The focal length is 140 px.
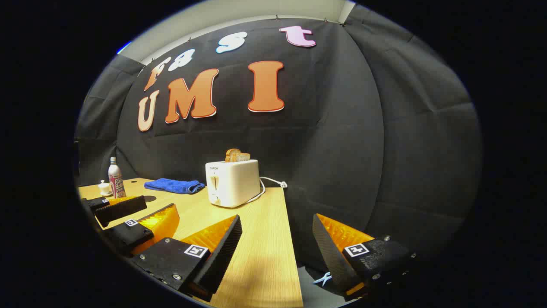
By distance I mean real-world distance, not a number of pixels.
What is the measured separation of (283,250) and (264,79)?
700 mm

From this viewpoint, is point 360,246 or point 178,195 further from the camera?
point 178,195

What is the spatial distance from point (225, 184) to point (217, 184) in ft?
0.10

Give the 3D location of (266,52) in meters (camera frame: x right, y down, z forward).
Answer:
(-0.041, -0.601, 0.537)

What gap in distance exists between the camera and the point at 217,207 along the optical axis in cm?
41.2

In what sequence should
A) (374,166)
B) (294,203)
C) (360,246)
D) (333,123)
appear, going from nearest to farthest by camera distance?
(360,246) < (374,166) < (333,123) < (294,203)

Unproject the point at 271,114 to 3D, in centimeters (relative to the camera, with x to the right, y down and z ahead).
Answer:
(-0.8, -19.9, 59.1)

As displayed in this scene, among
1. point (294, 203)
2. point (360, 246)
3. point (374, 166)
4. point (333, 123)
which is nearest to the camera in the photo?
point (360, 246)

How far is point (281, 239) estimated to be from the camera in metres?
0.24

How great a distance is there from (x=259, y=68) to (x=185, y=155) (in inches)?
24.25

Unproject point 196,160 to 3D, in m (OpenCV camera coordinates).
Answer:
(-0.386, 0.032, 0.621)

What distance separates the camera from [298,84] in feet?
1.85

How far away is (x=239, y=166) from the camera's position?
0.44 meters

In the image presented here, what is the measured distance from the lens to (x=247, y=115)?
0.59 meters

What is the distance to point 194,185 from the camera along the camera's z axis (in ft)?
1.86

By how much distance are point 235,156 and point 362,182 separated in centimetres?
50.6

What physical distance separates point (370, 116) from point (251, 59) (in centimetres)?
63.6

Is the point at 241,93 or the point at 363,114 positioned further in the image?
the point at 241,93

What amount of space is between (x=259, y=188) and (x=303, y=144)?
11.52 inches

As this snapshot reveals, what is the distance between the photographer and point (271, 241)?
0.24 meters

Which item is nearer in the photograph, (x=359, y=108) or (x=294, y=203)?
(x=359, y=108)

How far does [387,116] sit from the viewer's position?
1.306 feet

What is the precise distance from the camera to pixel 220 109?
0.59m
